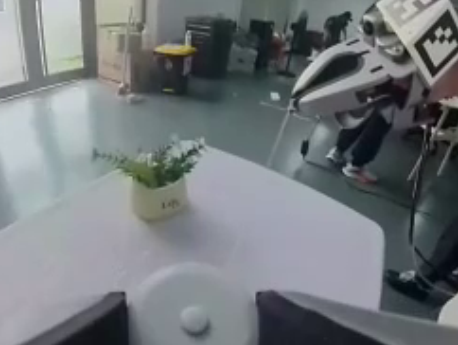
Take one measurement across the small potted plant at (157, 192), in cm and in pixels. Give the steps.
True size ≈ 14.5 cm
Opposite edges: (150, 152), (162, 219)
Size in the image = √((162 - 150)² + (219 - 152)²) = 68 px
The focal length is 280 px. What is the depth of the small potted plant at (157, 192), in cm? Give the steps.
Depth = focal length × true size / size in the image = 280 × 14.5 / 68 = 59.7 cm
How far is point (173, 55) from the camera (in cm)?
326.2
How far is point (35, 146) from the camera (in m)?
2.25
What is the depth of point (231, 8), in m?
5.49
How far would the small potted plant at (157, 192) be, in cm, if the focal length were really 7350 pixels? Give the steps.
Depth = focal length × true size / size in the image = 7350 × 14.5 / 68 = 1567.3 cm
